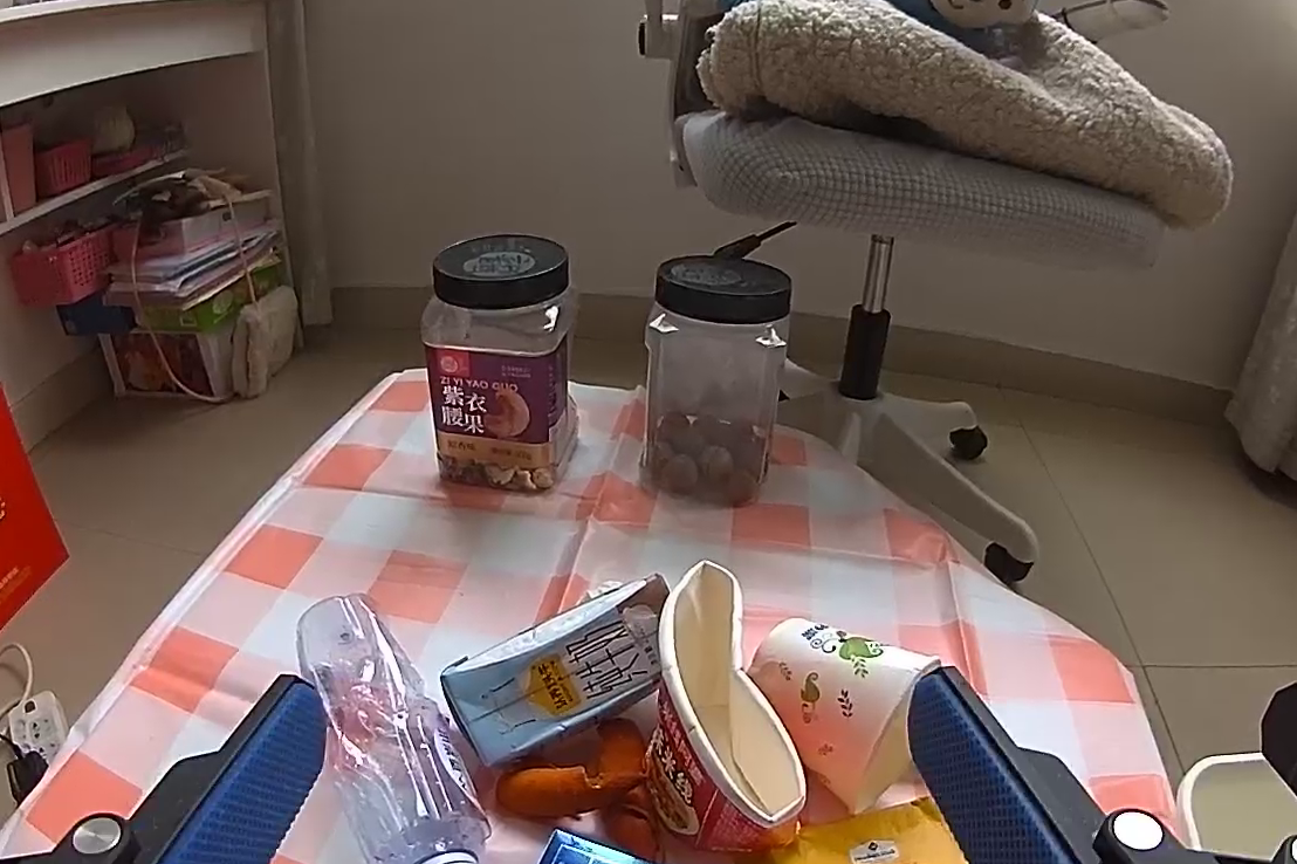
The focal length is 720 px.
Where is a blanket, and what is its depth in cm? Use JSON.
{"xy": [817, 47], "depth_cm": 46.8}
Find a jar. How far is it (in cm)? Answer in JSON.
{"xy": [499, 316], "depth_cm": 45.1}
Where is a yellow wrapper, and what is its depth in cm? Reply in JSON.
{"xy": [856, 861], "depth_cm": 28.2}
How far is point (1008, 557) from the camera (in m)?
0.807
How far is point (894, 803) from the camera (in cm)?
31.5
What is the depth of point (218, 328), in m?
1.133
